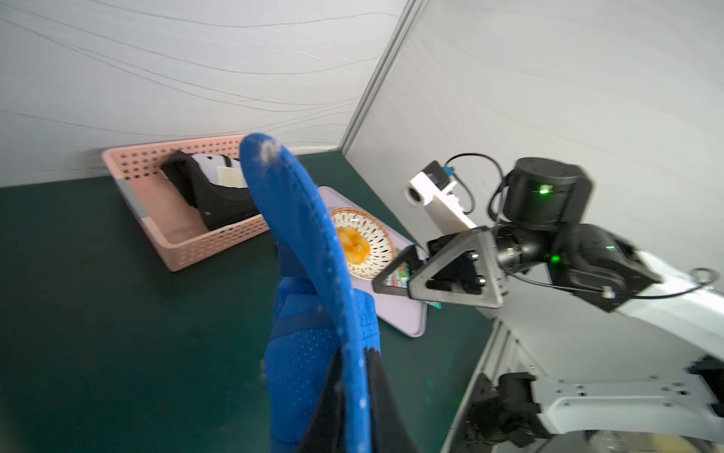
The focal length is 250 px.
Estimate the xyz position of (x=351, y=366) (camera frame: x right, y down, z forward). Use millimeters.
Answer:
(-2, 40, 73)

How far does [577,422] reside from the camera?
374mm

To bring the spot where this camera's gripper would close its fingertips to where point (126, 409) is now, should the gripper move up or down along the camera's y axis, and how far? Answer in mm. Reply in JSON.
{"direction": "down", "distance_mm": 164}

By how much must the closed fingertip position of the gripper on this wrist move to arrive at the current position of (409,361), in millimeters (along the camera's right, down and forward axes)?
(107, 224, 429)

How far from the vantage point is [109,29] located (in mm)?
353

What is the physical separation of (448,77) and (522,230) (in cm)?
54.2

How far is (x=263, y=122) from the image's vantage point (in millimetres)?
644

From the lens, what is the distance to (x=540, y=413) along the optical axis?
1.281 feet

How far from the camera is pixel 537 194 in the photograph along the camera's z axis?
0.841 feet

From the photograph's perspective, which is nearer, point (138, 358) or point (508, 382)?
point (138, 358)

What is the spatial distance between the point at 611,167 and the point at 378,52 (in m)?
0.620

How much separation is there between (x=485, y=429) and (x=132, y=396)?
55.9cm

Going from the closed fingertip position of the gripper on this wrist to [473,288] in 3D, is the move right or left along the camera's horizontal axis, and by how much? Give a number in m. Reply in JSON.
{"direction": "right", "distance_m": 0.101}

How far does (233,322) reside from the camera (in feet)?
1.365

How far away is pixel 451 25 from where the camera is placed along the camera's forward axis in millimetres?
644

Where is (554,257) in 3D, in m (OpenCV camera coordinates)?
(0.212, 0.039, 0.274)

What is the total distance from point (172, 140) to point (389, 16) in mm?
600

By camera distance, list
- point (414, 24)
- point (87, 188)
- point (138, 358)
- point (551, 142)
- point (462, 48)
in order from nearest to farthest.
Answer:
point (138, 358) → point (87, 188) → point (551, 142) → point (462, 48) → point (414, 24)

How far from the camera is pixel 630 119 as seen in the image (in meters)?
0.486

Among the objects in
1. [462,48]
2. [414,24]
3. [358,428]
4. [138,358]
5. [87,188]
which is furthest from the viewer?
[414,24]

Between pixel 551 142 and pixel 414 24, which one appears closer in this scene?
pixel 551 142

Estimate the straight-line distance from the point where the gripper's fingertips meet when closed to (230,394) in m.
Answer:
0.367

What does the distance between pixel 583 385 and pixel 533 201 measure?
1.073 ft

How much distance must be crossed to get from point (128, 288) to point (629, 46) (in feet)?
3.067

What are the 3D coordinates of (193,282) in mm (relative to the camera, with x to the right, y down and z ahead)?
(-275, 99, 425)

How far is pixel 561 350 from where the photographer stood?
659mm

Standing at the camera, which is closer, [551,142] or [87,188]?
[87,188]
